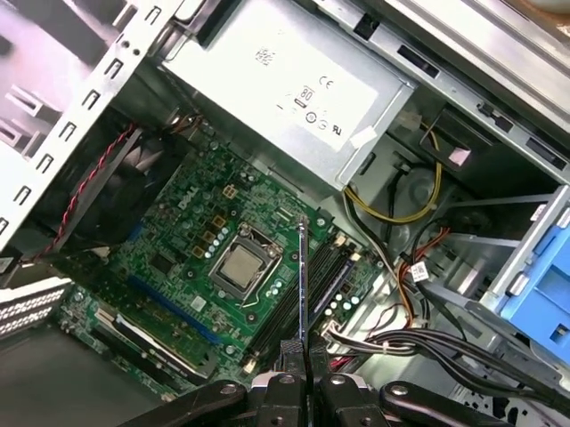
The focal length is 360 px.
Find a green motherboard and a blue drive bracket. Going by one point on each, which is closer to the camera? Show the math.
Green motherboard: pixel (189, 304), depth ≈ 35.3 cm
Blue drive bracket: pixel (539, 311), depth ≈ 19.8 cm
Comparison: 19.8 < 35.3
Closer to the camera: blue drive bracket
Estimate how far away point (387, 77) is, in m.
0.212
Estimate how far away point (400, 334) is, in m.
0.294
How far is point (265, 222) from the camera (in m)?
0.353
